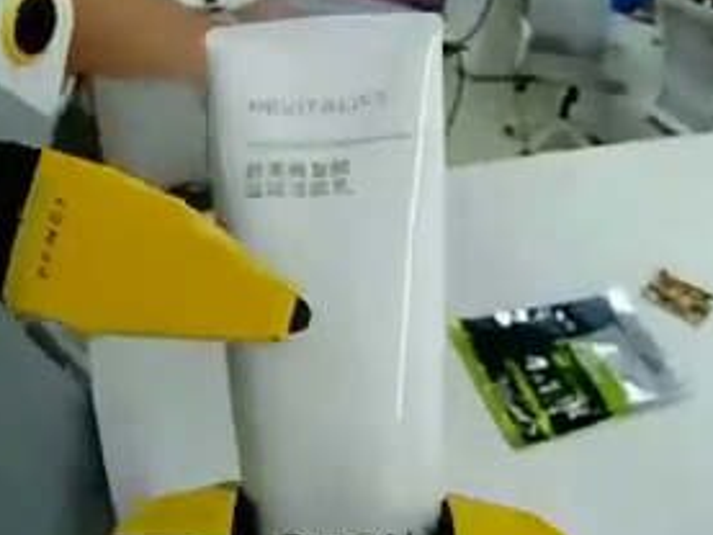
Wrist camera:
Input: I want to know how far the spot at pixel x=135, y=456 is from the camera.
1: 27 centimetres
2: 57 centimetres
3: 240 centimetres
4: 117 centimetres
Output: 1: 27 centimetres
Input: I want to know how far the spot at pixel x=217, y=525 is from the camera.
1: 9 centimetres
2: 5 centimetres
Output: 1: 9 centimetres
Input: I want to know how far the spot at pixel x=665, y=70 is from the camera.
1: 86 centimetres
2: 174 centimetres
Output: 2: 174 centimetres
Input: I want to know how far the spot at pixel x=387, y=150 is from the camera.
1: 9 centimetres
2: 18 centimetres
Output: 1: 9 centimetres
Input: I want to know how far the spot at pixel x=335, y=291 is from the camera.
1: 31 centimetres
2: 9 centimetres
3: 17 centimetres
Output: 2: 9 centimetres
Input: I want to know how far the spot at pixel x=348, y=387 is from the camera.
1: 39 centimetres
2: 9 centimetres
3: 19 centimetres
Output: 2: 9 centimetres
